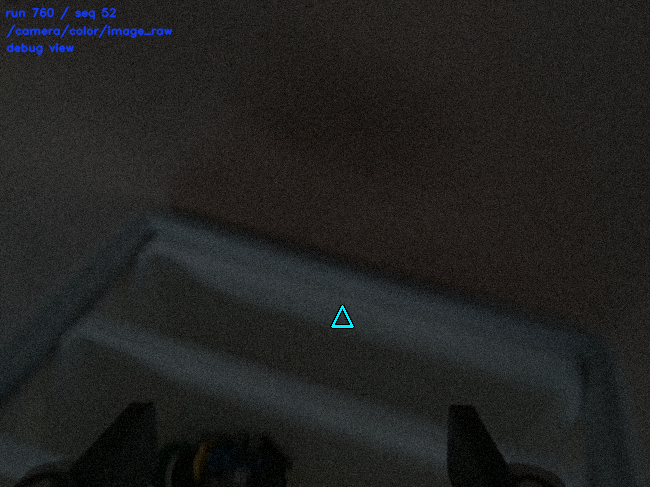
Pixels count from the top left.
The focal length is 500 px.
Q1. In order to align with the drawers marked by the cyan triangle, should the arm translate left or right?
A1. Right, as far as I can tell.

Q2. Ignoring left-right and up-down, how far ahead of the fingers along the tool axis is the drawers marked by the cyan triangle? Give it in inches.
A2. Around 5.0 inches forward.

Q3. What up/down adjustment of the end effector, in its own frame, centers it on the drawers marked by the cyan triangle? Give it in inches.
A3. You need 0.4 inches up.

